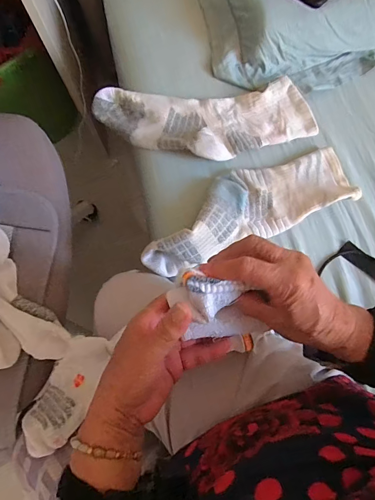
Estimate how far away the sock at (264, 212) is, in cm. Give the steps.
Opposite edges: (142, 252), (343, 170)
True span ≈ 32.0 cm
Apparent span = √((343 − 142)² + (252 − 170)²) = 217 px
Focal length ≈ 350 px
Distance = focal length × true span ÷ apparent span = 350 × 32.0 ÷ 217 = 51.6 cm
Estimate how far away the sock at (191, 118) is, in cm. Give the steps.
Opposite edges: (96, 119), (310, 107)
True span ≈ 34.5 cm
Apparent span = √((310 − 96)² + (119 − 107)²) = 214 px
Distance = focal length × true span ÷ apparent span = 350 × 34.5 ÷ 214 = 56.4 cm
